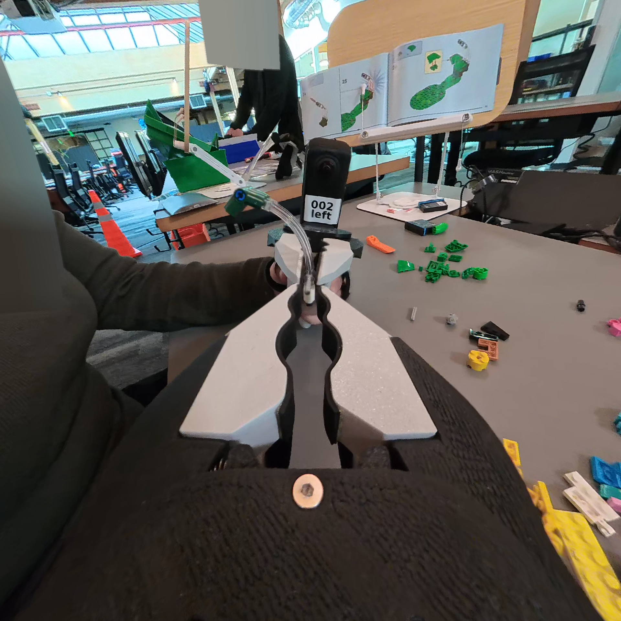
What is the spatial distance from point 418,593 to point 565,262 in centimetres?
46.3

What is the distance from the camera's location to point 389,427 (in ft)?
0.215

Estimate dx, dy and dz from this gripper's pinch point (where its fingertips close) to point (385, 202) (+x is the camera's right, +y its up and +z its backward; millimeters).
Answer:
(195, 265, -521)

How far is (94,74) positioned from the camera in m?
4.780

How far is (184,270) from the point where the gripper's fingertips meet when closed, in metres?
0.252

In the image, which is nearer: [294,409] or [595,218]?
[294,409]

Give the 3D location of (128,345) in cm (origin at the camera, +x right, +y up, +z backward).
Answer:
(-108.2, -20.9, -155.2)

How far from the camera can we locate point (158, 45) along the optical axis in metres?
4.934

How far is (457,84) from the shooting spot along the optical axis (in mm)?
490

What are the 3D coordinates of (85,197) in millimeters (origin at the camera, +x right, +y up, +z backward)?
(-3958, 1995, -4584)

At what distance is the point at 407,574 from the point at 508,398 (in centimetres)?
22.6

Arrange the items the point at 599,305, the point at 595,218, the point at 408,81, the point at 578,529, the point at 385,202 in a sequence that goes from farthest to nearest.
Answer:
the point at 385,202
the point at 408,81
the point at 595,218
the point at 599,305
the point at 578,529

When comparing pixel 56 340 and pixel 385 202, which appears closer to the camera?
pixel 56 340

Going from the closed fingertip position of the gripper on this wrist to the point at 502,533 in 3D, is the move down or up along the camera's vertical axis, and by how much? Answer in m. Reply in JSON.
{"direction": "down", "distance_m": 0.053}

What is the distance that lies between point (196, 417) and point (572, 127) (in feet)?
6.601

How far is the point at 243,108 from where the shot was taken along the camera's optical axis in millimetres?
1710

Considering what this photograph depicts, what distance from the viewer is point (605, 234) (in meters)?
0.379

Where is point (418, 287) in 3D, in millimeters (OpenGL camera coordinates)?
(148, 32, -357)

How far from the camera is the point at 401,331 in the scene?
11.58 inches

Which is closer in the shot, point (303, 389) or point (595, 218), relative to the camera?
point (303, 389)

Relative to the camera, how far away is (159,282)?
33.2 centimetres

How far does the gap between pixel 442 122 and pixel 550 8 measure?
226.59 inches

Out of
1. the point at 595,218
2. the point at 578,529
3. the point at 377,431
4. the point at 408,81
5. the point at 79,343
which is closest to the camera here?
the point at 377,431

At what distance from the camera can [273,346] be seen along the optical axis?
9.1 centimetres

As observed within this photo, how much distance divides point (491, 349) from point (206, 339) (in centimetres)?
31.8

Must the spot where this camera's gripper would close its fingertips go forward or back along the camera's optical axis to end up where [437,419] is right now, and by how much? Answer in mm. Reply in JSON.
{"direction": "back", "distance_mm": 86}

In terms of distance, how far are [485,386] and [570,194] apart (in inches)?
18.44
